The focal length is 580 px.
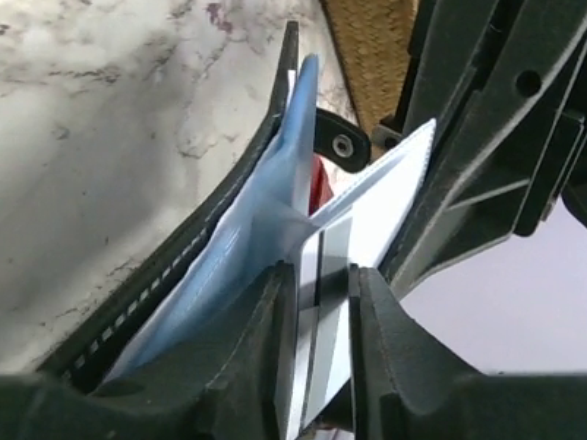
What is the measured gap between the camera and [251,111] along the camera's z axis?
30.3 cm

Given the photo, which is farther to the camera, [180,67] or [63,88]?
[180,67]

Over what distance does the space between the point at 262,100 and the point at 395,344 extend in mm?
242

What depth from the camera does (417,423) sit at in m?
0.042

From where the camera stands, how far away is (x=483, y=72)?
6.91 inches

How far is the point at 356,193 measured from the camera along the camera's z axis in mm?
133

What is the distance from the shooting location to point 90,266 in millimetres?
207

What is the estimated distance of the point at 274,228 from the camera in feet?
0.444

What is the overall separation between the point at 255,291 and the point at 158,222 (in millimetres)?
132

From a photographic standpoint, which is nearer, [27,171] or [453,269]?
[27,171]

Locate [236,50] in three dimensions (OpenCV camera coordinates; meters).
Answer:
(-0.027, -0.080, 0.272)

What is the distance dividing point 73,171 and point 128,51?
0.046 metres

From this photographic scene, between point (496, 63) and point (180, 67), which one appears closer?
point (496, 63)

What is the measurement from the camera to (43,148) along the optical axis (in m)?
0.174

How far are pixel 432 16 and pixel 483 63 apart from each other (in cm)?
2.3

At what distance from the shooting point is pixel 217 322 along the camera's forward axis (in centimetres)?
10.2

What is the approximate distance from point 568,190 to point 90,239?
0.708ft

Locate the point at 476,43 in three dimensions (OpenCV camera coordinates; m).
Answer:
(0.058, -0.056, 0.174)

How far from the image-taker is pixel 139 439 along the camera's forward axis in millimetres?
46

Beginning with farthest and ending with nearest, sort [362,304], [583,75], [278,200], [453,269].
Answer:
[453,269] → [583,75] → [278,200] → [362,304]

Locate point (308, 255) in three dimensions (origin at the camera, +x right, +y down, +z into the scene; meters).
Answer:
(0.003, 0.008, 0.129)

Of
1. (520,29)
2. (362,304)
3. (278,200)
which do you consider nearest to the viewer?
(362,304)

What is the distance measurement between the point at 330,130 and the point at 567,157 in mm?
86
